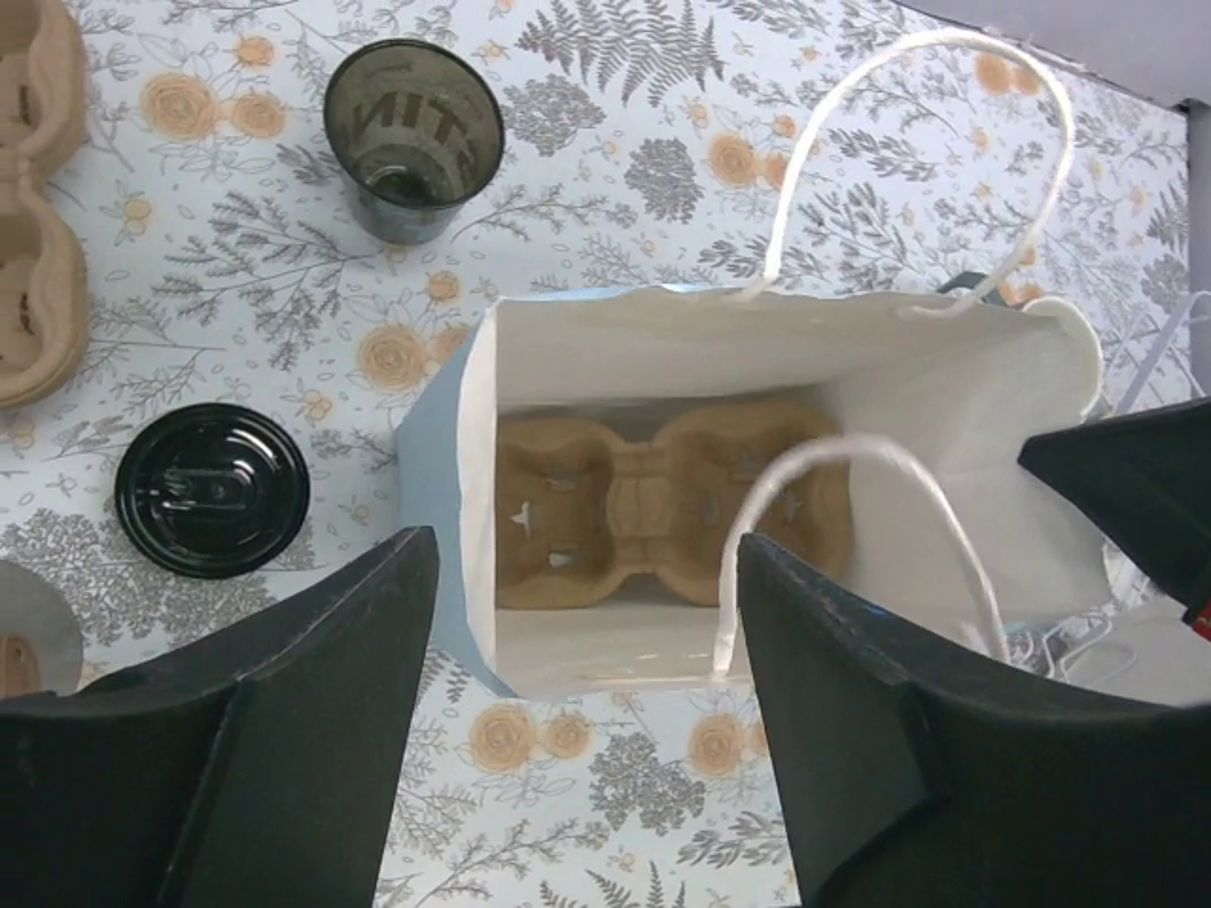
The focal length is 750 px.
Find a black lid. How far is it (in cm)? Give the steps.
Location: (212, 496)
Edges: (212, 403), (212, 577)
Span in pixels = 577 − 403 = 174 px
True span ≈ 8.9 cm
Distance = focal length × true span / span in pixels = 750 × 8.9 / 174 = 38.4 cm
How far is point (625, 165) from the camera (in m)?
0.510
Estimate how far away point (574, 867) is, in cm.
45.6
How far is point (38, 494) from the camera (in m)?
0.378
